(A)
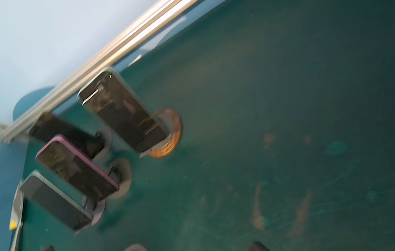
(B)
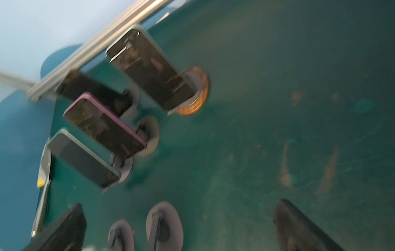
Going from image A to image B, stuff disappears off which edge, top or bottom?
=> Top
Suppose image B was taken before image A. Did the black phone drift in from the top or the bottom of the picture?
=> The top
